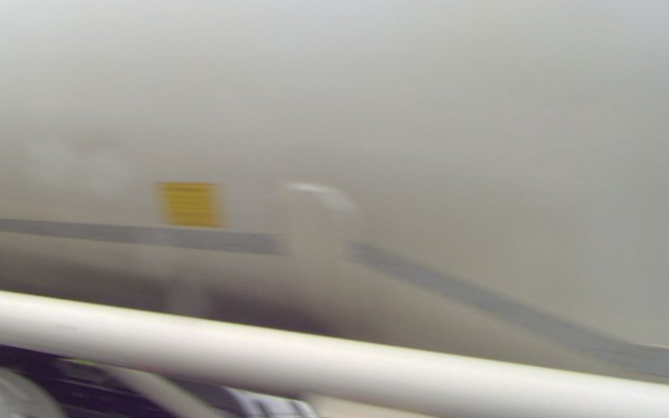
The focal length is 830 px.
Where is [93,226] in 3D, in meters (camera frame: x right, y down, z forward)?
(-0.66, 0.04, 2.21)

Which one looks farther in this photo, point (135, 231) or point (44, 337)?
point (135, 231)

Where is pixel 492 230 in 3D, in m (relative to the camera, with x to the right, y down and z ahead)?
(0.29, 0.04, 1.57)

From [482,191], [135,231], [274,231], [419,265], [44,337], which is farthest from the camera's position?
[135,231]

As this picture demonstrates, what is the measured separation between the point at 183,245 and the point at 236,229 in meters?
0.13

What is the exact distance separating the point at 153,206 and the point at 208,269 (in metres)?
0.21

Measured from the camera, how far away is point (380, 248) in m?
1.78

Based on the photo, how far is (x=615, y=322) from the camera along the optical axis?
5.32ft

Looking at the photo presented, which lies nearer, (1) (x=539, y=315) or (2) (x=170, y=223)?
(1) (x=539, y=315)

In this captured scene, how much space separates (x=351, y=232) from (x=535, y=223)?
0.36 metres

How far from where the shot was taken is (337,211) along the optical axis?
6.13 ft

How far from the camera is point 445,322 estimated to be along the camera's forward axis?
1.80 m

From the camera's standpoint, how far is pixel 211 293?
2.19 m

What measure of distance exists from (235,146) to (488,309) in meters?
0.61

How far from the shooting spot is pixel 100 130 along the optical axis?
207 cm

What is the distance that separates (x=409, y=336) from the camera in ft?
6.38

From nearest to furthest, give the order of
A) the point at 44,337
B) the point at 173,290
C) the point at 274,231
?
1. the point at 274,231
2. the point at 44,337
3. the point at 173,290

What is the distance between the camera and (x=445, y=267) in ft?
5.51

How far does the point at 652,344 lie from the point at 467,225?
500 millimetres

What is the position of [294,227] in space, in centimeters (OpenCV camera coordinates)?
(-9, 4, 182)

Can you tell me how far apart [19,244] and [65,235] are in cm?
33

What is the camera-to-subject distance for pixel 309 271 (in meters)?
1.92

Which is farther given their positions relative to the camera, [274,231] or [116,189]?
[116,189]
